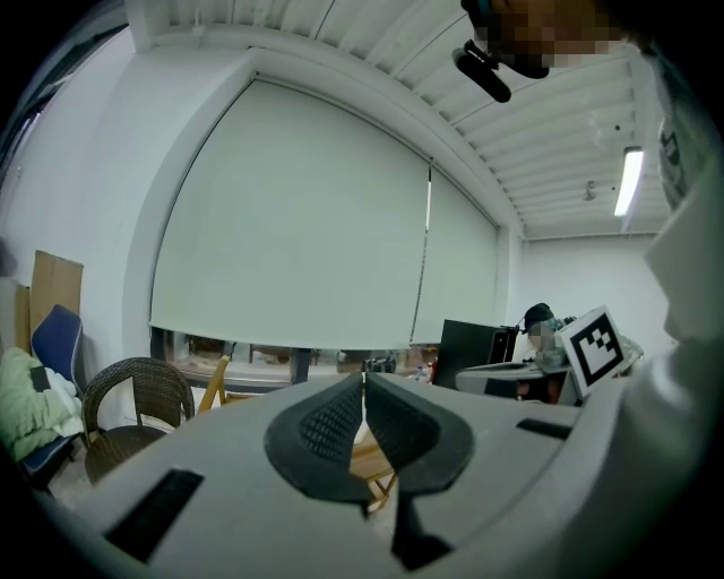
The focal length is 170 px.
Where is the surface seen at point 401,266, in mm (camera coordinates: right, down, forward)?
(307, -174, 1304)

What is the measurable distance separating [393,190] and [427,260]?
2.198 ft

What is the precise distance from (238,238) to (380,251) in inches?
35.48

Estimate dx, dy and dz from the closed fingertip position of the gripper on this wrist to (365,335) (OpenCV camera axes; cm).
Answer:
(2.2, 27.1, 104.7)

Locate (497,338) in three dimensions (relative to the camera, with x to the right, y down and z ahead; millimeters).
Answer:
(1028, 382, 1070)

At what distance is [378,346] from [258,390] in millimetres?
872

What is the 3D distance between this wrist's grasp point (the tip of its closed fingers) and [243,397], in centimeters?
66.6

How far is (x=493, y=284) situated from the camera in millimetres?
2345

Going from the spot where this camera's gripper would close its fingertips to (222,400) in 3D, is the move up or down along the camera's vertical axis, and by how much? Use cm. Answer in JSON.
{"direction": "down", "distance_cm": 32.3}

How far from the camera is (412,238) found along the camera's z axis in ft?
4.48

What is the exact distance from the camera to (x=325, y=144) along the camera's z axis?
38.44 inches

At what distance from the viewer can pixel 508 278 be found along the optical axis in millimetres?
2253

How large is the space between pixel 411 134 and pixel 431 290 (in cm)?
152.1

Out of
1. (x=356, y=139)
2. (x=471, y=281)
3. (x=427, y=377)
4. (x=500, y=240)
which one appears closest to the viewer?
(x=356, y=139)

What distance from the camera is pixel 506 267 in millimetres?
2305

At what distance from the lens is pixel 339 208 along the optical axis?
3.437 ft

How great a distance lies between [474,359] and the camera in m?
0.91

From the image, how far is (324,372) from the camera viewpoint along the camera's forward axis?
4.389 ft

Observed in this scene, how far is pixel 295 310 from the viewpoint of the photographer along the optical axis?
92.8 cm

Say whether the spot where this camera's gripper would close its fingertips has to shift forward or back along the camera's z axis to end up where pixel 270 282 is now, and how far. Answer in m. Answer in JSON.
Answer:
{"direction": "forward", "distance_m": 0.751}

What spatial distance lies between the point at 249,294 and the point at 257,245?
0.26 metres

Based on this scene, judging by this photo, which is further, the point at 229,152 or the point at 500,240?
the point at 500,240

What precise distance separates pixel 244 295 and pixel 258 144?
3.052 ft

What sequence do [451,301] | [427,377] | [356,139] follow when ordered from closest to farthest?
[356,139]
[427,377]
[451,301]

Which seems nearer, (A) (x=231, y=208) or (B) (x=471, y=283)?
(A) (x=231, y=208)

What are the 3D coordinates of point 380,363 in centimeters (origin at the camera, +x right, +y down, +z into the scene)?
(13.6, 53.5, 115.2)

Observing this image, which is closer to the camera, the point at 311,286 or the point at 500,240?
the point at 311,286
